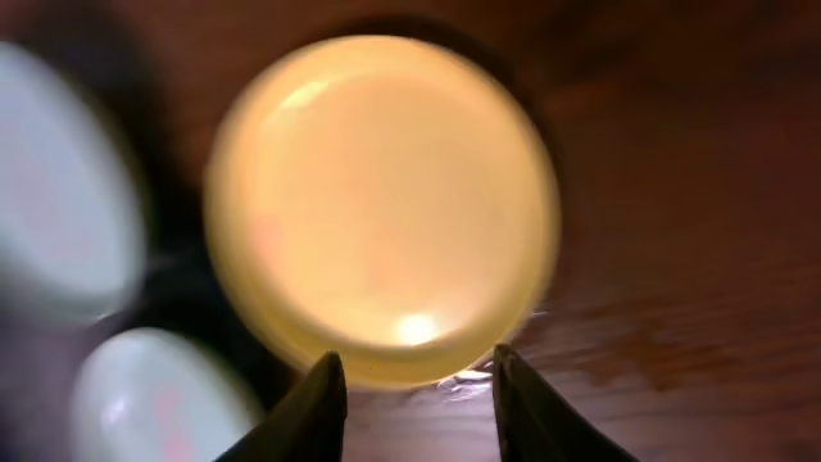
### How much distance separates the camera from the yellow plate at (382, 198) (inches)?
Approximately 9.0 in.

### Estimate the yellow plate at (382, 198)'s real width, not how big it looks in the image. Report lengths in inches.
Approximately 8.3 in.

